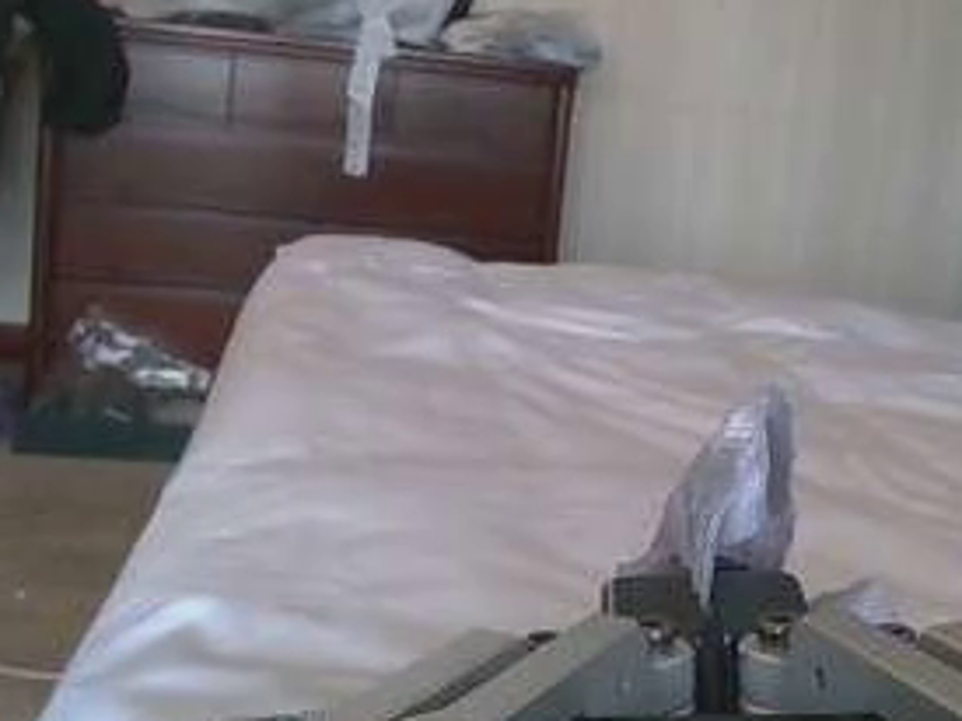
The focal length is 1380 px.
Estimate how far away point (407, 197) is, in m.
3.155
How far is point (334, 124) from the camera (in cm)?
310.0
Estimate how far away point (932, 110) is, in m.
3.881
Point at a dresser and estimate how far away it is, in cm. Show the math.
Pixel: (173, 208)
Opposite edges: (41, 202), (558, 232)
Size in pixels = sqrt((558 - 41)**2 + (232 - 202)**2) = 518 px
Actual size ~ 115.3 cm
Distance from the camera = focal length * actual size / size in pixels = 1380 * 115.3 / 518 = 307.2 cm
